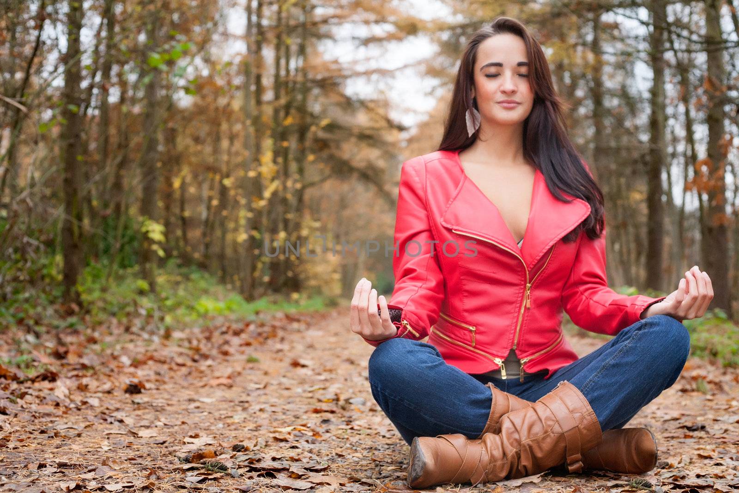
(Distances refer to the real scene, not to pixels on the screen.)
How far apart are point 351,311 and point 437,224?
61 cm

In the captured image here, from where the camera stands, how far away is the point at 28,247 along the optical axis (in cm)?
514

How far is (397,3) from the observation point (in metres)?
13.2

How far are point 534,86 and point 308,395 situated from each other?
2.50 m

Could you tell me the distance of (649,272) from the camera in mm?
10648

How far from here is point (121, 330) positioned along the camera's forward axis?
5.94 meters

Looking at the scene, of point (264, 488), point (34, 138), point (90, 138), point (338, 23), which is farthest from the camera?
point (338, 23)

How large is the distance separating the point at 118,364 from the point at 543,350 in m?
3.23

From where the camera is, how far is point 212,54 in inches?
499

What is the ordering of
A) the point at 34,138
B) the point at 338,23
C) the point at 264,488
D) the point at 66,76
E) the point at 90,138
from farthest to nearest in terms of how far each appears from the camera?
1. the point at 338,23
2. the point at 90,138
3. the point at 66,76
4. the point at 34,138
5. the point at 264,488

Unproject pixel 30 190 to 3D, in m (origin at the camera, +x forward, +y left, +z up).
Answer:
(4.97, 2.71, 0.45)

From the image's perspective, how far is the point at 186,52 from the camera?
829cm

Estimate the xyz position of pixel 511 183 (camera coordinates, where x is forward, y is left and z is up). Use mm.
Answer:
(2867, -654, 289)

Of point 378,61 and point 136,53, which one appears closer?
point 136,53

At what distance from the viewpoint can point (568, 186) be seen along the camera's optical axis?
276cm

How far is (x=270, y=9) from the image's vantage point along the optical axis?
520 inches

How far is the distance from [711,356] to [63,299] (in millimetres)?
6273

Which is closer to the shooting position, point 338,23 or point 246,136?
point 246,136

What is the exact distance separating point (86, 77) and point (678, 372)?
6.48 m

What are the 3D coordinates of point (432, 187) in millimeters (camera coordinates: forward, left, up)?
(2748, -278, 261)

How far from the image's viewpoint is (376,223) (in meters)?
26.8

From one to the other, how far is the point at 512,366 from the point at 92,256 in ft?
25.4

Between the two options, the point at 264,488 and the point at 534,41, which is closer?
the point at 264,488
